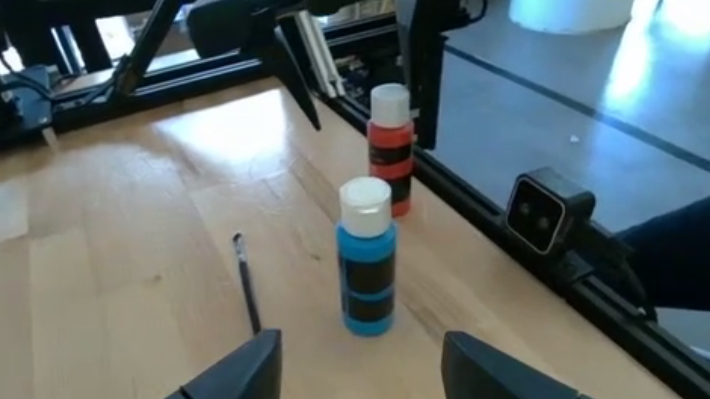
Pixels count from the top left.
Turning the photo 90 degrees so its right edge becomes the bottom, would the red bottle seen at column 390, row 126 be above or below the gripper? below
If the photo is trimmed a little at a time from the top, which of the red bottle seen at column 390, row 126 or the blue paint bottle seen at column 366, row 231 gets cut off first? the red bottle
